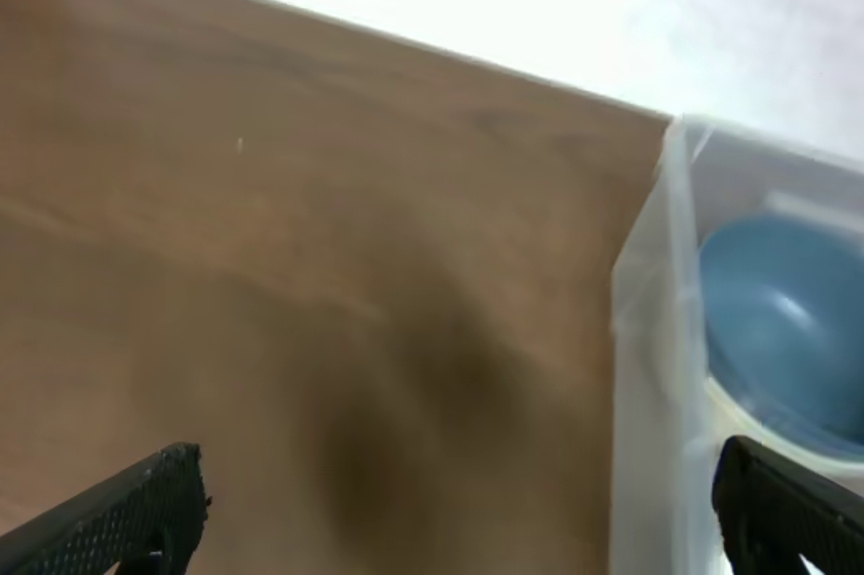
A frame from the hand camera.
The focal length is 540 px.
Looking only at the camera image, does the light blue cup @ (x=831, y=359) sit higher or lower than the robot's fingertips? In the camera image, the light blue cup @ (x=831, y=359) appears higher than the robot's fingertips.
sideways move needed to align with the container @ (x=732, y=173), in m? From here, 0.199 m right.
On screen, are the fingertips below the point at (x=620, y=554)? No.
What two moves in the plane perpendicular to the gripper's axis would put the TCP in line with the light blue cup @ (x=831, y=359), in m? It's 0.268 m right and 0.141 m down.
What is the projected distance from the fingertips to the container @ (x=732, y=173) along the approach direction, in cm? Around 29.7 cm forward.
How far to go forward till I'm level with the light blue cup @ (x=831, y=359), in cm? Roughly 23.8 cm.
